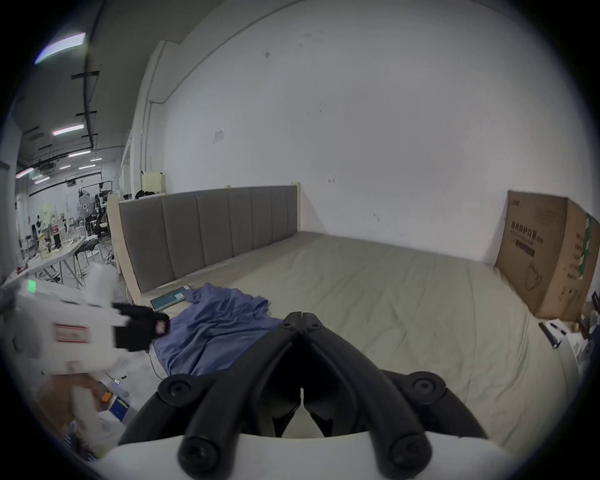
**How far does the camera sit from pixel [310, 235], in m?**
1.26

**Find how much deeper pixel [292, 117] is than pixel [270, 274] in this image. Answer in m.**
0.50

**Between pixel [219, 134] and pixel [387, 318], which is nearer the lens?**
pixel [387, 318]

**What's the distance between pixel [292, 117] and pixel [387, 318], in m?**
1.46

